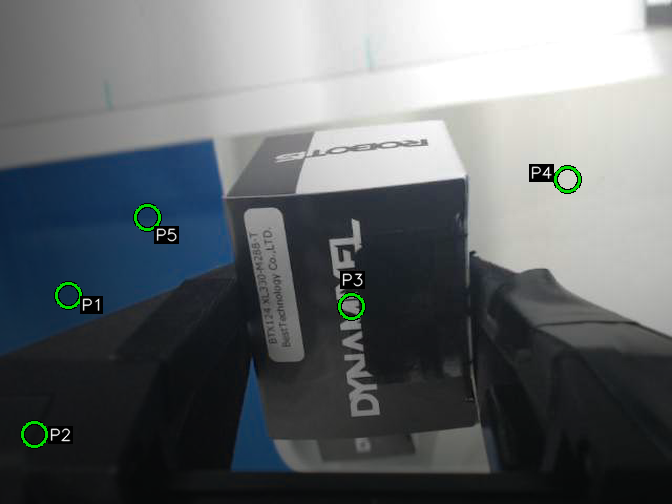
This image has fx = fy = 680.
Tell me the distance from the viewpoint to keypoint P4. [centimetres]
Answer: 32.7 centimetres.
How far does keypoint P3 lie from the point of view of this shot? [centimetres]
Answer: Approximately 12.0 centimetres.
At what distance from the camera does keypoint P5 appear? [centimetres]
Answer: Approximately 36.6 centimetres.
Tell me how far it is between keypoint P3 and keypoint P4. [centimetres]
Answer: Roughly 23.8 centimetres in a straight line.
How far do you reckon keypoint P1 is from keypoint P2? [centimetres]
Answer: Somewhere around 33.3 centimetres.
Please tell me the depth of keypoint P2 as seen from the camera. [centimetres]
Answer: 7.8 centimetres.
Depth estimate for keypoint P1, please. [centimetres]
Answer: It's roughly 39.0 centimetres from the lens.
